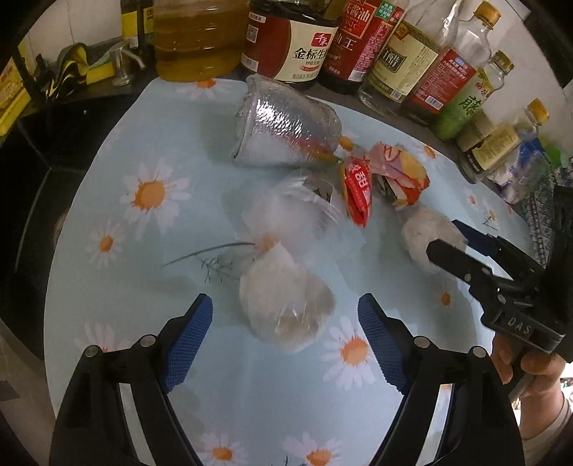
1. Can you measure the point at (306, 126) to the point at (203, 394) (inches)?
~7.6 inches
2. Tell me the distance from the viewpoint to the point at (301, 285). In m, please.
0.115 metres or so.
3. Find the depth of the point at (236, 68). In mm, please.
Depth: 214 millimetres.
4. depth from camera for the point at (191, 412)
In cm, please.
The point at (191, 412) sits about 10.5 centimetres away.
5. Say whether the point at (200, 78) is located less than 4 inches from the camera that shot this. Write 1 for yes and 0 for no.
0
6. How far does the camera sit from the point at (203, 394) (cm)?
Around 11.2 centimetres.
